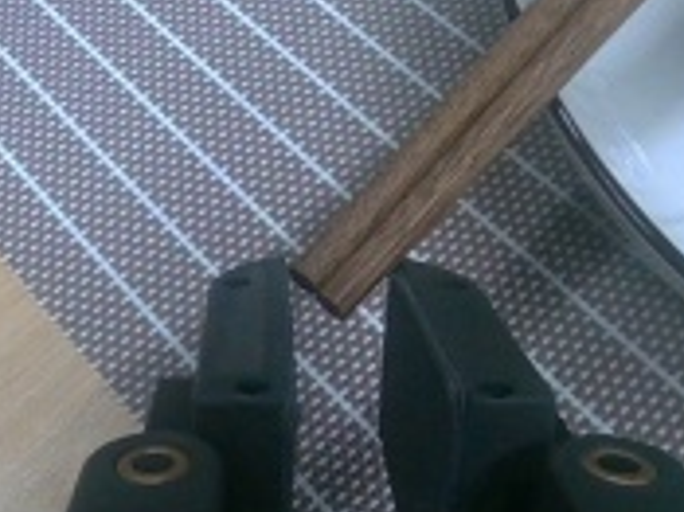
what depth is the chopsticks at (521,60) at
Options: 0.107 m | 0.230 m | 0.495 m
0.107 m
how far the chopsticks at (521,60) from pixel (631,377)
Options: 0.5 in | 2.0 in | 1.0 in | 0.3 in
2.0 in
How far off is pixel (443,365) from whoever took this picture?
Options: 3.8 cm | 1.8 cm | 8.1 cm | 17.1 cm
8.1 cm
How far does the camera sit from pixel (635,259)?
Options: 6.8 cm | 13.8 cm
13.8 cm
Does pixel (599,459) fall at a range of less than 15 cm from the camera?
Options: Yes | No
Yes
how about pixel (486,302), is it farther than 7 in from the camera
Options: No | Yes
No
